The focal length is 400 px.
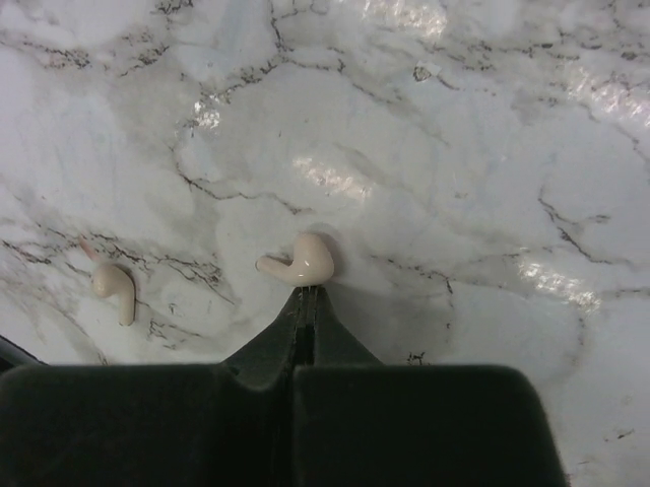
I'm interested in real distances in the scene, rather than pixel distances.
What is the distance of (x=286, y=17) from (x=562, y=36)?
0.077m

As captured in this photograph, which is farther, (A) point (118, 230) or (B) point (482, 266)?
(A) point (118, 230)

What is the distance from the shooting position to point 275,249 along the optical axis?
151mm

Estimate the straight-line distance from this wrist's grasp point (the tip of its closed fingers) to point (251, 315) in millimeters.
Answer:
32

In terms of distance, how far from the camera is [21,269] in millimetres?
202

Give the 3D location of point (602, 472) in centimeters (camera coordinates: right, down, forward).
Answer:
(9.9, 8.1, 14.2)

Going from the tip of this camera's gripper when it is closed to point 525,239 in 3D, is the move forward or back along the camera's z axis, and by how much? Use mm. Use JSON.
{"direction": "back", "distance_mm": 27}

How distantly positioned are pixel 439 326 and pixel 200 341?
106mm

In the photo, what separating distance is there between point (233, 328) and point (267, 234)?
0.048 meters

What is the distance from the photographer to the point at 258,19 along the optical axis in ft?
0.407

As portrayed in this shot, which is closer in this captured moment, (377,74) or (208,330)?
(377,74)

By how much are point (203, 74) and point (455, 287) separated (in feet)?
0.369

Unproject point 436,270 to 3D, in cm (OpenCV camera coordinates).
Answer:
(3.7, 0.8, 13.5)

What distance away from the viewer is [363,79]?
0.121m

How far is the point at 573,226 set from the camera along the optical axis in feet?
0.384

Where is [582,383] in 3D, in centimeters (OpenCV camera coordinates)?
(8.6, 4.6, 13.3)

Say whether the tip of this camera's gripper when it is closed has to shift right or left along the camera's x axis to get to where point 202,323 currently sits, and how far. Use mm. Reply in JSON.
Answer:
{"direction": "left", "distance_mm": 49}

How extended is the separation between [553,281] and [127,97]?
0.531ft

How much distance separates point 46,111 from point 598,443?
246 millimetres

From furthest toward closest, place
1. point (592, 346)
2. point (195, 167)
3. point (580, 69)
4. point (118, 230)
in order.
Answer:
point (118, 230), point (195, 167), point (592, 346), point (580, 69)

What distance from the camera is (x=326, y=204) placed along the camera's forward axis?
139mm

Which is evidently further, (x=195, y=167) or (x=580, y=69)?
(x=195, y=167)

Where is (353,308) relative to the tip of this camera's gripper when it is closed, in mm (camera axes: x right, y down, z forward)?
(16, 4, 1)

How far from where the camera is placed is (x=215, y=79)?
135 millimetres

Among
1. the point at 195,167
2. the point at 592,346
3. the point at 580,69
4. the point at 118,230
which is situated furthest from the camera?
the point at 118,230

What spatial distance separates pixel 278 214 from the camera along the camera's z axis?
0.478 ft

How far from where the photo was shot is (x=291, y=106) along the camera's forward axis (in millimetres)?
130
